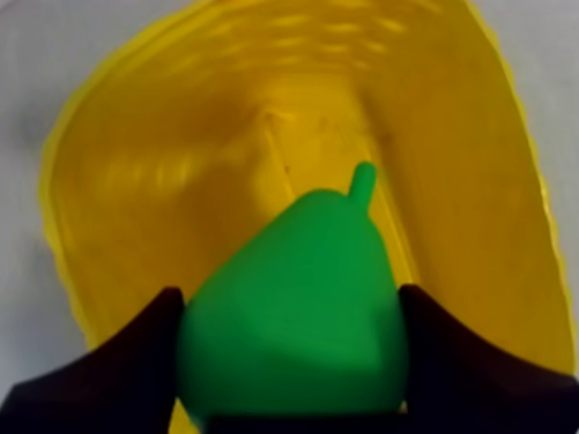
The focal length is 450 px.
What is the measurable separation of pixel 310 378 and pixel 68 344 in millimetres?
248

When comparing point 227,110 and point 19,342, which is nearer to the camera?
point 227,110

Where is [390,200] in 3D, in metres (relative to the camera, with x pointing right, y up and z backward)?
(0.057, 0.010, -0.250)

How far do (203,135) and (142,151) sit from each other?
41mm

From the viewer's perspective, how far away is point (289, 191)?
0.251 meters

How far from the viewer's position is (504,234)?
0.589ft

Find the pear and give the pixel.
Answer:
(299,307)

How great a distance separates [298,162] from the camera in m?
0.250

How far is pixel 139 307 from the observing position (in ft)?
0.650

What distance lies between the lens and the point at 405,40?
18.7 centimetres

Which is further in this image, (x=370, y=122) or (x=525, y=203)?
(x=370, y=122)

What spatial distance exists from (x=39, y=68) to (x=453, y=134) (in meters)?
0.266

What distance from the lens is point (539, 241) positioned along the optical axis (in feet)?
0.517

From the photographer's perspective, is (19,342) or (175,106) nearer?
(175,106)

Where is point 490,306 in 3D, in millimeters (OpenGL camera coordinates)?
(102, -45, -206)

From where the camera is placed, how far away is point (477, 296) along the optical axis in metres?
0.216

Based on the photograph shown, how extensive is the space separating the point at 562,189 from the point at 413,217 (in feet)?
0.360

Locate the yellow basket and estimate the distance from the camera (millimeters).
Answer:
(114, 173), 196 millimeters

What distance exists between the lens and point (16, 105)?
0.874 ft
